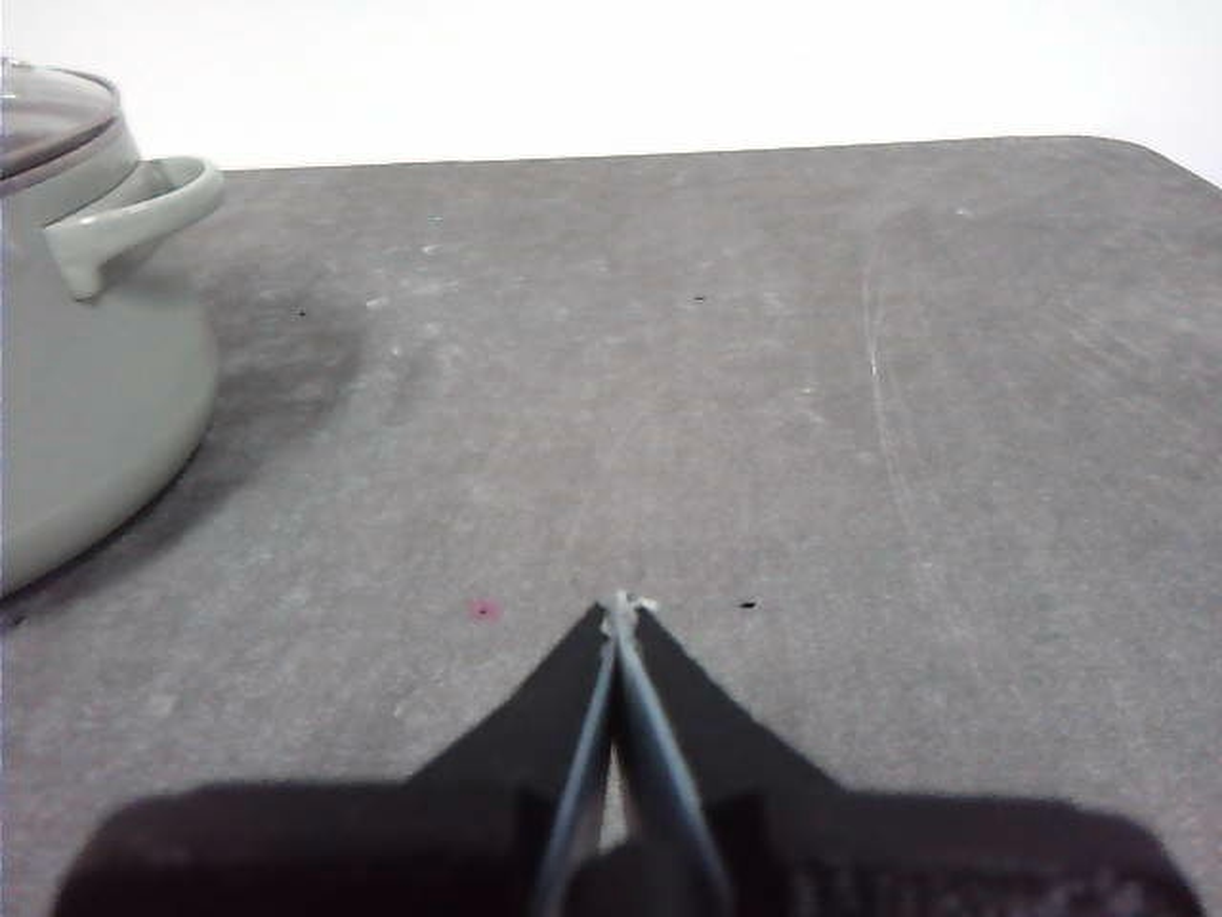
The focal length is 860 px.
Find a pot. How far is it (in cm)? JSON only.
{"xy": [107, 342], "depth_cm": 29.1}
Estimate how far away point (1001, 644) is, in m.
0.272
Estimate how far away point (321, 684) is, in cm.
26.9
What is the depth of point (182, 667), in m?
0.276
